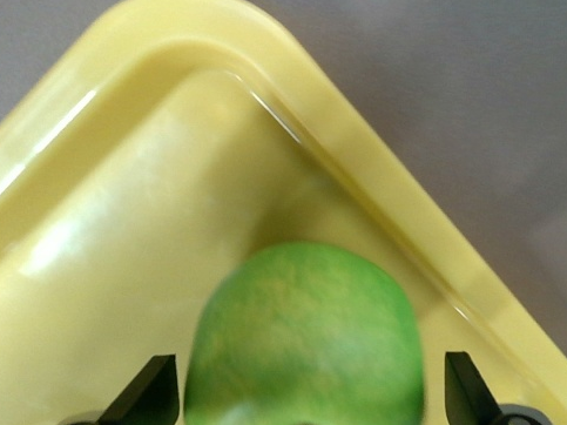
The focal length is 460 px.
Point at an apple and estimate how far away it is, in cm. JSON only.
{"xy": [305, 359], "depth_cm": 12.2}
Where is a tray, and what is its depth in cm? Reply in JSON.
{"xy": [140, 184], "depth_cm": 16.0}
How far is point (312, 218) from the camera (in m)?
0.171
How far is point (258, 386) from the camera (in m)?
0.123
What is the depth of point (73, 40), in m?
0.144
